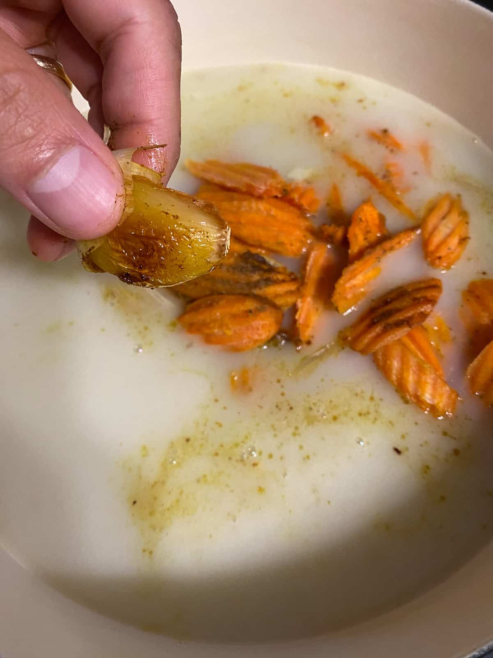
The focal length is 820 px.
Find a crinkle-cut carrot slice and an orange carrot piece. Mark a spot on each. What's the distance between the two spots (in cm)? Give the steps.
Crinkle-cut carrot slice: at (246, 280), depth: about 18.4 cm
Orange carrot piece: at (261, 220), depth: about 18.9 cm
Gap across the image: about 1.5 cm
Depth gap = 18.9 - 18.4 = 0.5 cm
Total distance = sqrt(gap across the image^2 + depth gap^2) = sqrt(1.5^2 + 0.5^2) = 1.6 cm
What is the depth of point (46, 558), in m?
0.165
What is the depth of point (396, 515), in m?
0.165
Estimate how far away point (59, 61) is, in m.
0.196
